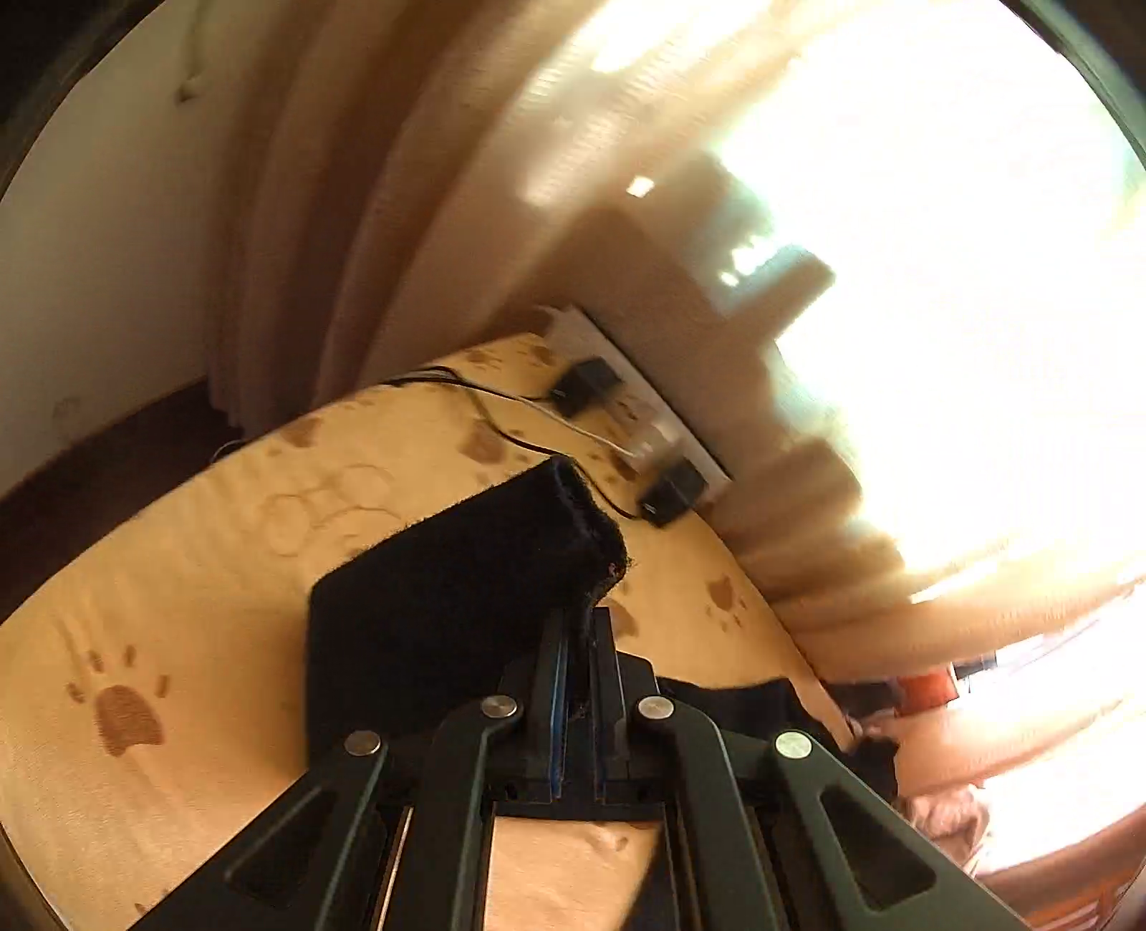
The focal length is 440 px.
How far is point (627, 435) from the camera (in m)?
0.441
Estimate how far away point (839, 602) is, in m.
0.379
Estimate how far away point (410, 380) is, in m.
0.330
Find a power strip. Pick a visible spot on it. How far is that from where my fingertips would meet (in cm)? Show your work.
Where the fingertips would meet: pixel (577, 617), depth ≈ 13.1 cm
Power strip: pixel (574, 337), depth ≈ 42.8 cm
Forward = object depth − fingertip depth = 42.8 − 13.1 = 29.7 cm
Right of the fingertips ≈ -0.4 cm
Down from the fingertips ≈ -20.2 cm
Straight-line distance = √(forward² + right² + down²) = √(29.7² + (-0.4)² + (-20.2)²) = 35.9 cm
